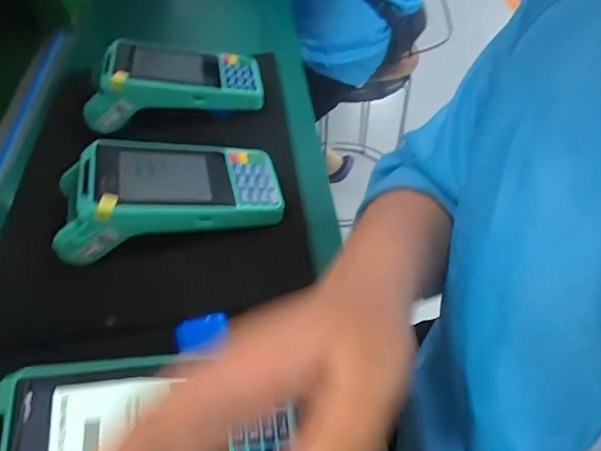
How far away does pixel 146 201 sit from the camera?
1.035 feet

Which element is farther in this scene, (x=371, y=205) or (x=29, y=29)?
(x=29, y=29)

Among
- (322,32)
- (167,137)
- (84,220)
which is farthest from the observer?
(322,32)

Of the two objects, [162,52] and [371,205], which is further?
[162,52]

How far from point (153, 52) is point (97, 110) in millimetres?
92

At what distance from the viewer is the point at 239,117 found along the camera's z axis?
0.453m

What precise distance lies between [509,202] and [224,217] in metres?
0.205

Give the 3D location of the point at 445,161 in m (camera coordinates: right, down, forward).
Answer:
(0.098, -0.043, 0.296)

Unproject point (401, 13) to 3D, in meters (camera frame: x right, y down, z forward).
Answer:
(0.216, -0.453, 0.934)

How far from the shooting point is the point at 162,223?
323 mm

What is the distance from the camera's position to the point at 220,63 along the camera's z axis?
47.5 centimetres

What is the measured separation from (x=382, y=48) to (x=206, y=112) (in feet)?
2.159

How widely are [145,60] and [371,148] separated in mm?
1232

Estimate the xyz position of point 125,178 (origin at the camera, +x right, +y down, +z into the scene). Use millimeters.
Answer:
(-129, -34, 323)

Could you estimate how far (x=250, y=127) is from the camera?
0.461 meters

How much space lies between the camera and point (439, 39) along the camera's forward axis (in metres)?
1.033

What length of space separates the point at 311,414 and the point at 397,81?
1048 millimetres

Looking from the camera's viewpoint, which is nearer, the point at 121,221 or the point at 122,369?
the point at 122,369

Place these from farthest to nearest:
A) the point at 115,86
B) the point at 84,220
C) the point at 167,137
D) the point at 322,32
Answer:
1. the point at 322,32
2. the point at 167,137
3. the point at 115,86
4. the point at 84,220

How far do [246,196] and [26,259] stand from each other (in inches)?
7.51

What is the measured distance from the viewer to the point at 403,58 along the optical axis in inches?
40.32

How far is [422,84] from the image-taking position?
1126mm

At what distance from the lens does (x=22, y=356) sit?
0.312m
